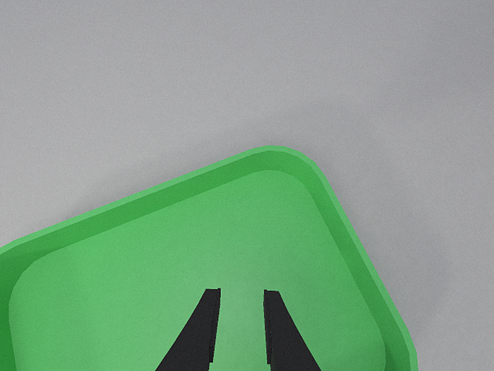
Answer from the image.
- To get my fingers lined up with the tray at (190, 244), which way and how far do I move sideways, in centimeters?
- Close to 3.9 centimeters to the left.
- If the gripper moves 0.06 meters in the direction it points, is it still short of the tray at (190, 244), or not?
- Yes
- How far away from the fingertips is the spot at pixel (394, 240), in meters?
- Looks like 0.146 meters.
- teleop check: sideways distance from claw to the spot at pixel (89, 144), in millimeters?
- Roughly 127 millimeters to the left.
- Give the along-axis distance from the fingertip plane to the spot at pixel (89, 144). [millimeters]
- Around 142 millimeters to go.
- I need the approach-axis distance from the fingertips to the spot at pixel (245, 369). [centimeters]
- 4.2 centimeters forward.
